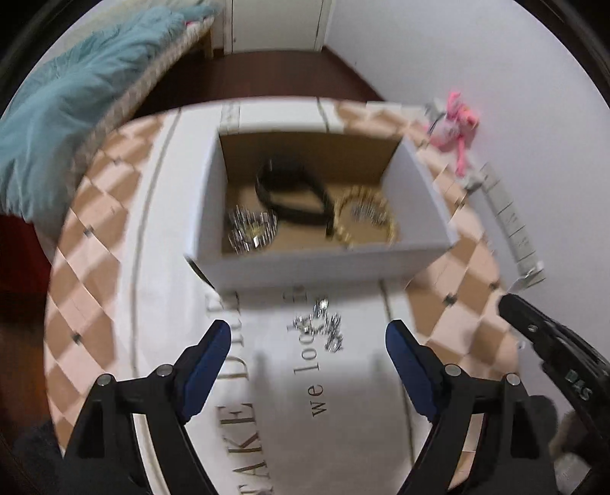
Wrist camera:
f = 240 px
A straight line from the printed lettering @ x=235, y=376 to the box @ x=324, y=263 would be 10.8 cm long.
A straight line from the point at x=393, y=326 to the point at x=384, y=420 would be 11.2 cm long.
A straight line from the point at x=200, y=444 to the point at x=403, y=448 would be 16.9 cm long.
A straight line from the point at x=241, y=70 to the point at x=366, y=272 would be 182.6 cm long.
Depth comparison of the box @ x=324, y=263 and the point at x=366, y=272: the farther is the point at x=366, y=272.
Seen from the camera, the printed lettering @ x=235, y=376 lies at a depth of 15.5 cm.
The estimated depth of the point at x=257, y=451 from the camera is 13.1 cm.
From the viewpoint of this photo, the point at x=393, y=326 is 10.5 cm away.
